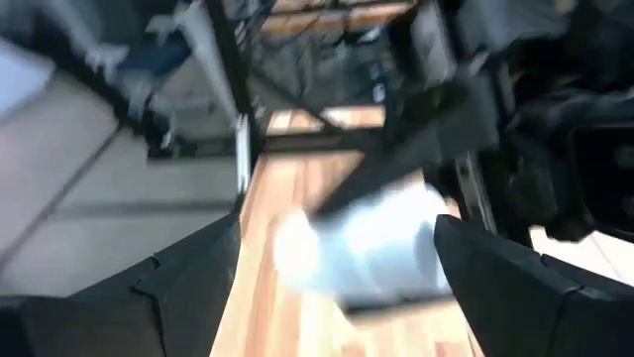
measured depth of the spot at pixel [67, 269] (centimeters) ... 170
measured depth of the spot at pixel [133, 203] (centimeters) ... 202
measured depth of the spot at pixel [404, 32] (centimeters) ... 16
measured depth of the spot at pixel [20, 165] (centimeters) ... 253
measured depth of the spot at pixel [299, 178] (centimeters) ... 69
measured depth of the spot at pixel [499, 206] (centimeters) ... 13
